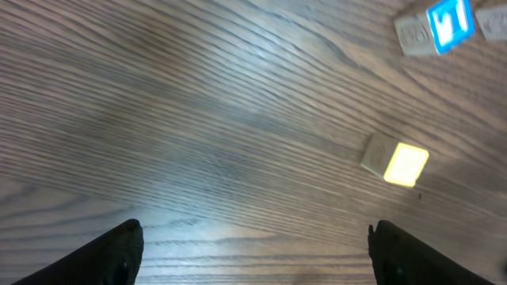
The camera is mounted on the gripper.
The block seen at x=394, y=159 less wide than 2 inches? Yes
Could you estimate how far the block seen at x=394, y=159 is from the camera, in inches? Approximately 7.3 inches
